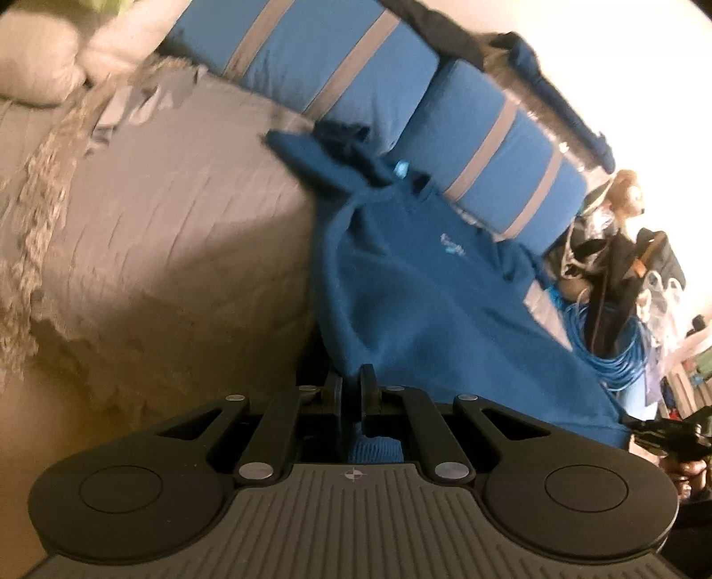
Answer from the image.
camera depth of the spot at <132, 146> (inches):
11.4
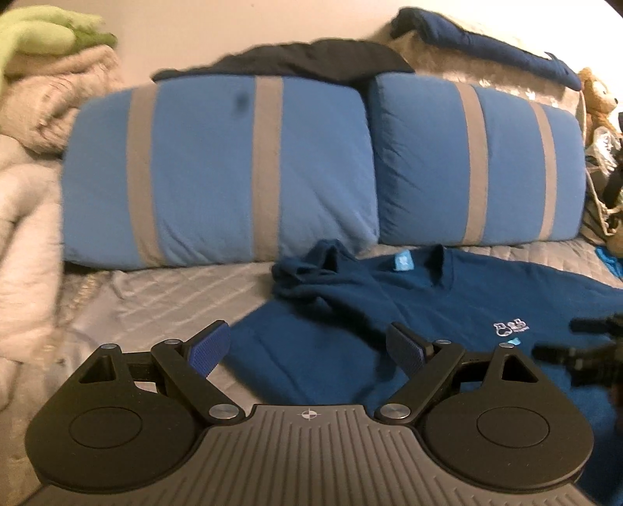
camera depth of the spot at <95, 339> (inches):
11.6
